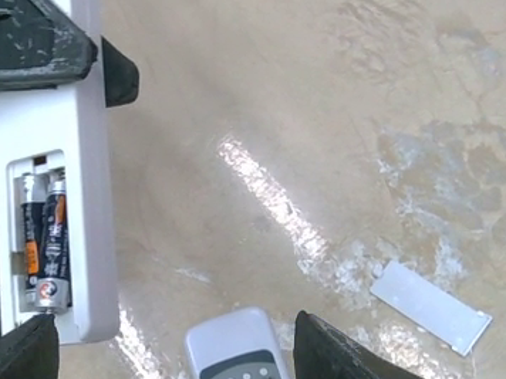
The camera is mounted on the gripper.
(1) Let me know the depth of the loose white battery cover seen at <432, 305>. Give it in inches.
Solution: 12.4 inches
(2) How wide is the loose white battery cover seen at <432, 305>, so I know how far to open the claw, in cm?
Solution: 2.4 centimeters
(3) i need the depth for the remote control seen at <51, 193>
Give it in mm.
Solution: 181 millimeters
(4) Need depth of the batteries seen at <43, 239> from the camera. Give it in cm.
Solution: 17.9 centimeters
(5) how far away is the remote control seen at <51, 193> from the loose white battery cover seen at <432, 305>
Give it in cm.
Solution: 23.3 centimeters
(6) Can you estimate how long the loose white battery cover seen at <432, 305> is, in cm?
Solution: 6.2 centimeters
